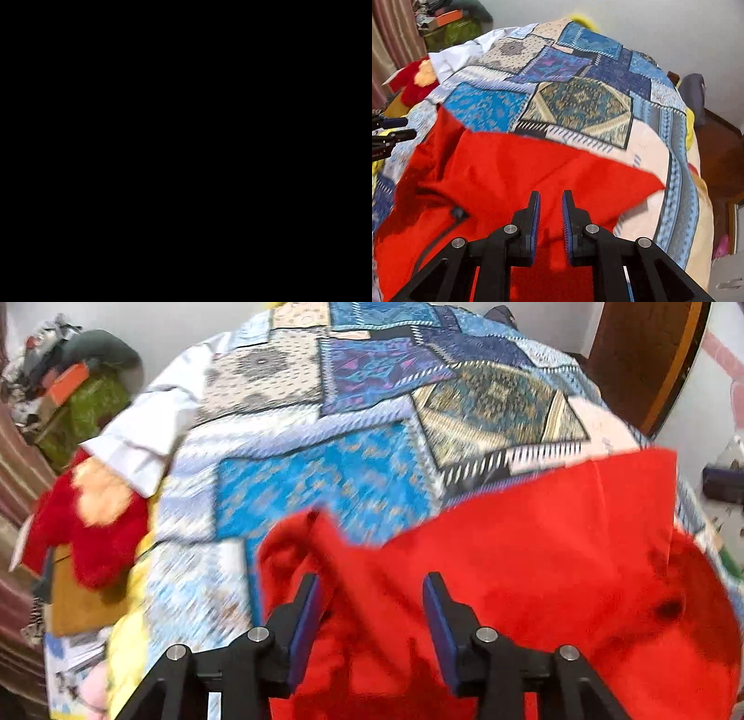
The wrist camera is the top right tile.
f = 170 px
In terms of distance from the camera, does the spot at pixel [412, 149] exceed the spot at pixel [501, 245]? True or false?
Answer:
True
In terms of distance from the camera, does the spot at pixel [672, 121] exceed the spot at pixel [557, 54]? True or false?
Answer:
False
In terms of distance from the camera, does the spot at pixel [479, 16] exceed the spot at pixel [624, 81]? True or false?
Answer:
True
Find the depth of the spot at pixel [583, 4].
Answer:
39.6 in
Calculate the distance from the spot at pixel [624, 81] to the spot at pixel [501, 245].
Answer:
20.7 in
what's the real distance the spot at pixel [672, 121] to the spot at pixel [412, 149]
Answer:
26.6 in
